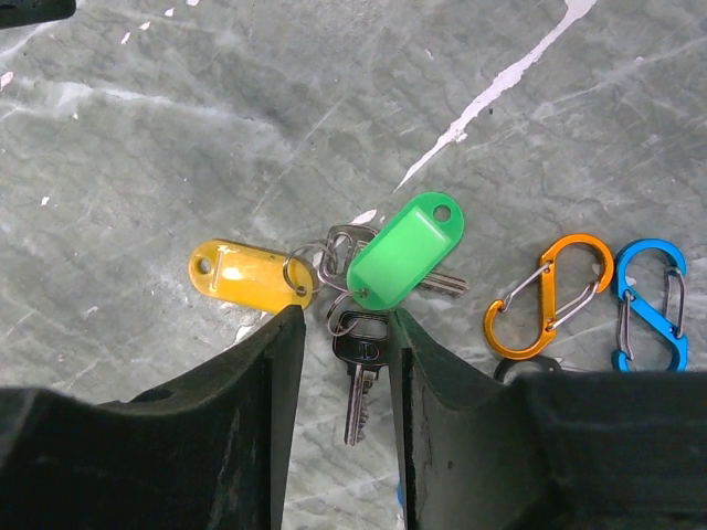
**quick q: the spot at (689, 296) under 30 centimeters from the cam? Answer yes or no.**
Yes.

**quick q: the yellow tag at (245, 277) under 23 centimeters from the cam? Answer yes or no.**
Yes.

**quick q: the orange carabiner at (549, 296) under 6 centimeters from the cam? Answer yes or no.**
No.

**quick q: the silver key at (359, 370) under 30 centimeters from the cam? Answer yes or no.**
Yes.

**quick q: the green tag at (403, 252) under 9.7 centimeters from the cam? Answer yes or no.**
No.

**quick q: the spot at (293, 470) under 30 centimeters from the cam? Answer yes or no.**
Yes.

